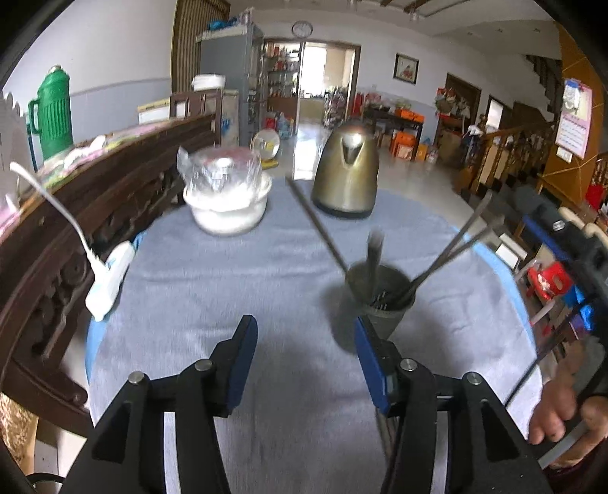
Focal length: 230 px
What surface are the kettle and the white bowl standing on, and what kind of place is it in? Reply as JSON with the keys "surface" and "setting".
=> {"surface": "table covered with a grey-blue cloth", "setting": "home interior"}
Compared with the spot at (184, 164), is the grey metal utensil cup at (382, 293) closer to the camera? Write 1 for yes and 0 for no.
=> 1
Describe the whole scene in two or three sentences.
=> Two dark gripper jaws reach over a cloth-covered table that holds a metallic kettle, a white bowl with clear plastic on it, and a dark cup with long thin utensils in it. A carved wooden bench back runs along the left, with a white power strip hanging by it and a green flask above. Behind the table is a home interior with a doorway, a wall clock and a staircase, and a person's hand shows at the right edge.
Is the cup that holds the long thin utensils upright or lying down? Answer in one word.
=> Upright
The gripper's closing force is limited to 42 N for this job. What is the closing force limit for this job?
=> The closing force limit is 42 N.
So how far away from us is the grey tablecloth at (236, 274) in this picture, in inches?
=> 15.1
